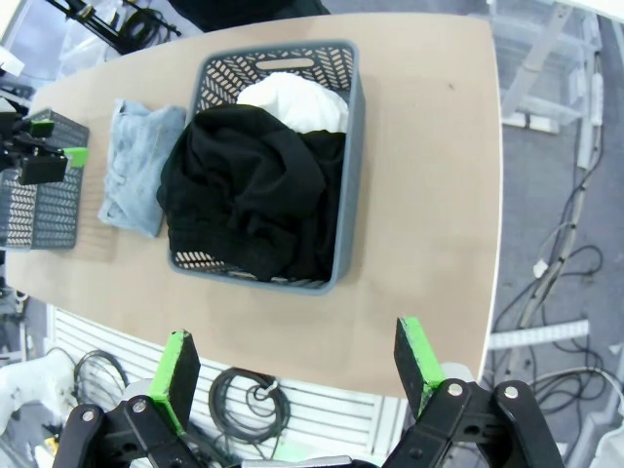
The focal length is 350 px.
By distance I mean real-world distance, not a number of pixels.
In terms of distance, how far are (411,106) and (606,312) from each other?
1.321 metres

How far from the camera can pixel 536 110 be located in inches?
46.12

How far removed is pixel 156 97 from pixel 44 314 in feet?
6.879

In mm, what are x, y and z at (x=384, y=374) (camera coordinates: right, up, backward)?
(103, -186, -468)

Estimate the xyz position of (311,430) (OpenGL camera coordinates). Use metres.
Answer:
(0.000, -0.373, -0.637)

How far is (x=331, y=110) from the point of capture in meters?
0.395

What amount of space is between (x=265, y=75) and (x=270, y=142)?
18.9 cm

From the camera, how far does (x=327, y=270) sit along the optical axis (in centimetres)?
43.1

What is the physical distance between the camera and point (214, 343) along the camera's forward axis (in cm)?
54.5

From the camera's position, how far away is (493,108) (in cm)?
44.2

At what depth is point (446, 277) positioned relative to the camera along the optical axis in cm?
45.3

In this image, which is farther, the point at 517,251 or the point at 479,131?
the point at 517,251

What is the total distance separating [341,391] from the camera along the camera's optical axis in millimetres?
625

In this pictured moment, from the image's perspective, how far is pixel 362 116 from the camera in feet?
1.484

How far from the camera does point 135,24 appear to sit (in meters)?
1.836

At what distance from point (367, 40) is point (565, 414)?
155.5 centimetres

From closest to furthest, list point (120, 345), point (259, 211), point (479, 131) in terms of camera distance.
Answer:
point (259, 211) → point (479, 131) → point (120, 345)

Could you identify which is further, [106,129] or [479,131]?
[106,129]

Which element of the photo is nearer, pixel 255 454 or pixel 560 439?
pixel 255 454

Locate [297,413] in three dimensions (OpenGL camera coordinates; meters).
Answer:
(-0.026, -0.339, -0.645)

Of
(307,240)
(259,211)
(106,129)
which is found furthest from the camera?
(106,129)

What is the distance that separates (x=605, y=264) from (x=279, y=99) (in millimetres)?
1450

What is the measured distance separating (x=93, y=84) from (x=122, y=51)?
1.328 m
